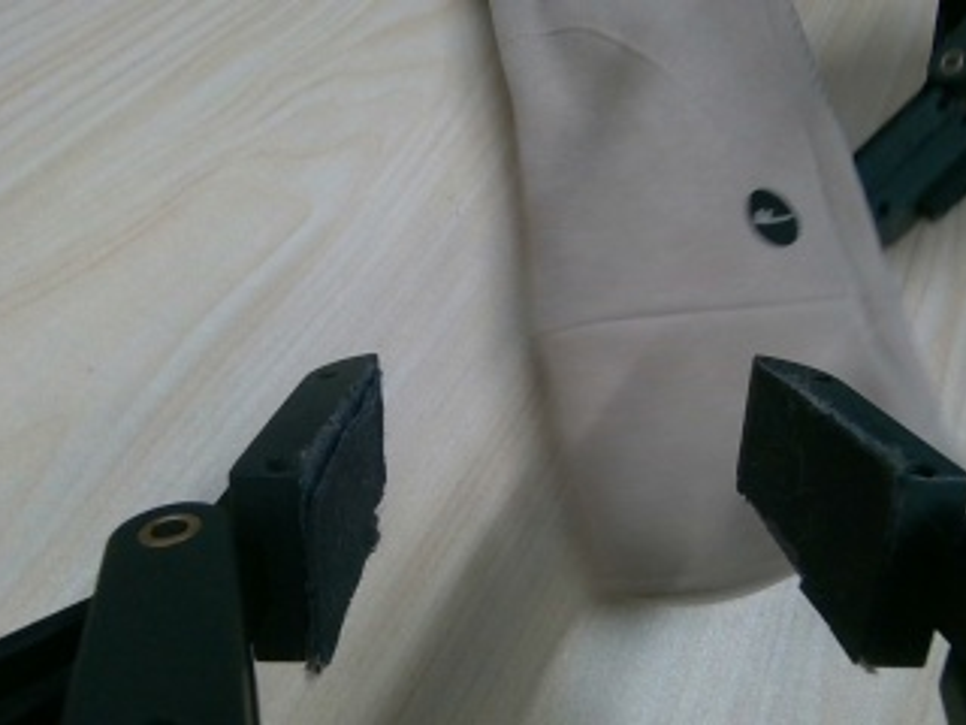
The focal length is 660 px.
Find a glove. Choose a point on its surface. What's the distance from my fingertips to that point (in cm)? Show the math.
Where the fingertips would meet: at (563, 406), depth ≈ 11.4 cm
Glove: at (683, 228), depth ≈ 16.3 cm
Forward = object depth - fingertip depth = 16.3 - 11.4 = 4.9 cm
Right of the fingertips ≈ 3.4 cm
Down from the fingertips ≈ -4.1 cm
Straight-line distance = sqrt(forward^2 + right^2 + down^2) = sqrt(4.9^2 + 3.4^2 + (-4.1)^2) = 7.2 cm
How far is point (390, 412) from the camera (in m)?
0.147
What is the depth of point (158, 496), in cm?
13.1
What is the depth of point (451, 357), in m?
0.156
